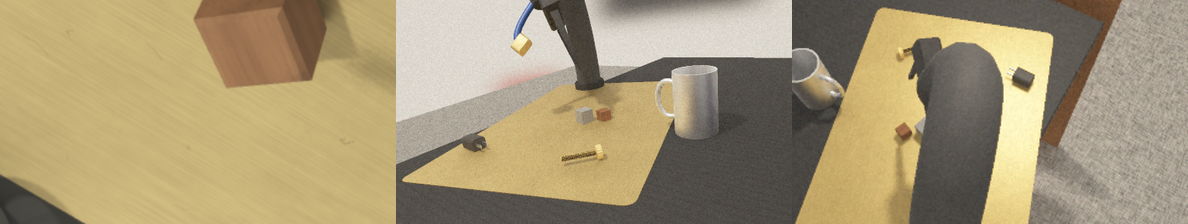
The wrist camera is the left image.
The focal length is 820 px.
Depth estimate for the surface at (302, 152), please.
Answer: 10.1 inches.
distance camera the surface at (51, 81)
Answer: 10.6 inches.
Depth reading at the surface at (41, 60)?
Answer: 10.4 inches.
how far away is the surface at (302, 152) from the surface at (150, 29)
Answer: 2.4 inches.
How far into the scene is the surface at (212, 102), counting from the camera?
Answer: 10.0 inches.
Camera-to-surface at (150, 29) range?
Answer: 9.4 inches.
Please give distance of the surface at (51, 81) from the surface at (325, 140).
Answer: 3.6 inches.
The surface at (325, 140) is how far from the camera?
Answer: 9.9 inches.
